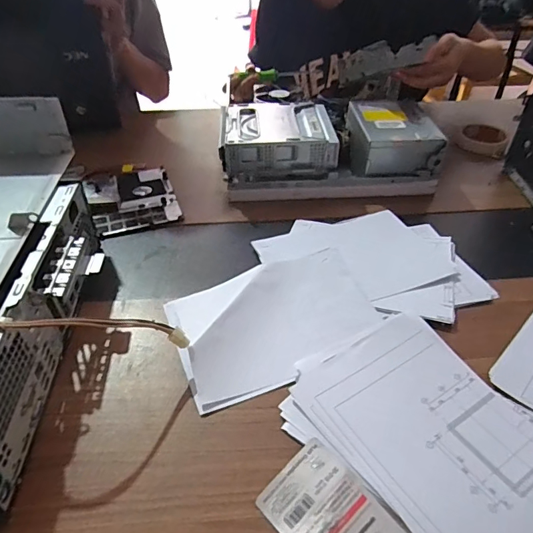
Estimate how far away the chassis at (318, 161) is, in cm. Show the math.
Edges: (220, 154), (446, 145)
Physical size ≈ 36.0 cm
Size in pixels = sqrt((446 - 220)^2 + (154 - 145)^2) = 226 px
Focal length ≈ 430 px
Distance from the camera = focal length * physical size / size in pixels = 430 * 36.0 / 226 = 68.5 cm
